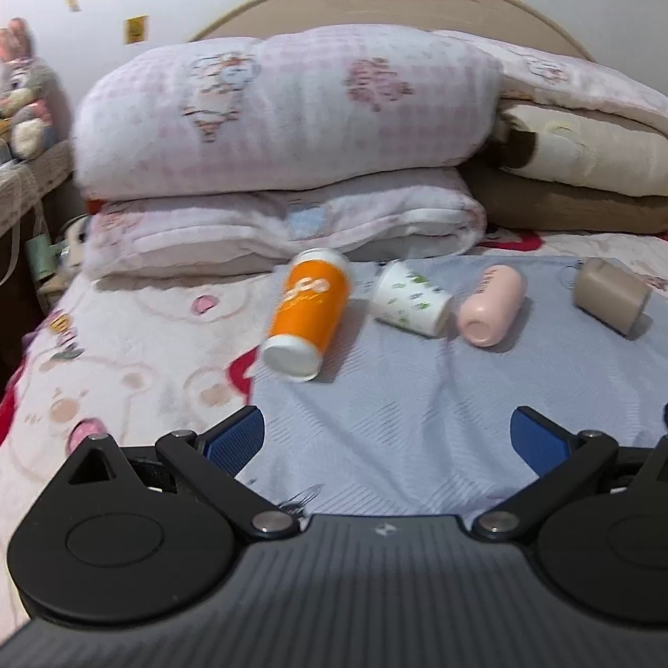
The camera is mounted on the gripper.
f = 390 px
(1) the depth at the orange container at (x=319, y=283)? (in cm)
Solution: Approximately 40.1 centimetres.
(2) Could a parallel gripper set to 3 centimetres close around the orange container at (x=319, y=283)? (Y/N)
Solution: N.
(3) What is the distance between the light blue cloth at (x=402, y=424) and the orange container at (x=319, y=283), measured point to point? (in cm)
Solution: About 16.7 centimetres.
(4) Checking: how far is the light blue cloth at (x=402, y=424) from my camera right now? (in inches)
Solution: 13.8 inches from the camera.
